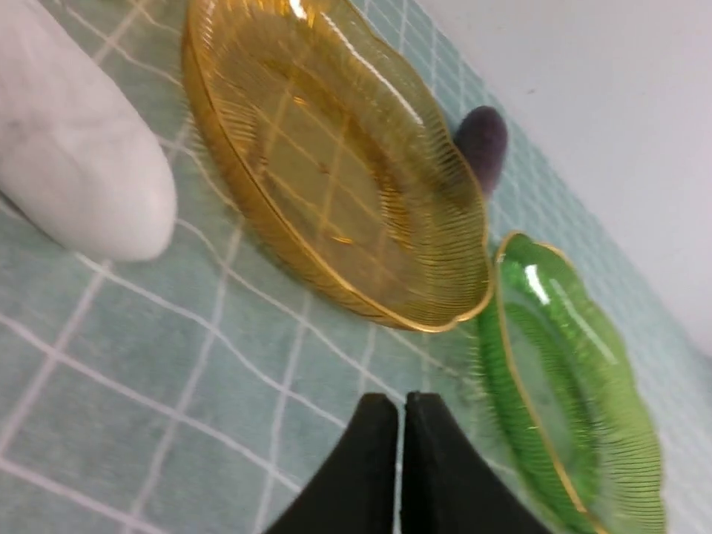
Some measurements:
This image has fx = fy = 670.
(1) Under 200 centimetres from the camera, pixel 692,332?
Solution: Yes.
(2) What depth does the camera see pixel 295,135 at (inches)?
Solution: 15.6 inches.
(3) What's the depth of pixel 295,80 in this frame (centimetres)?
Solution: 42.2 centimetres.
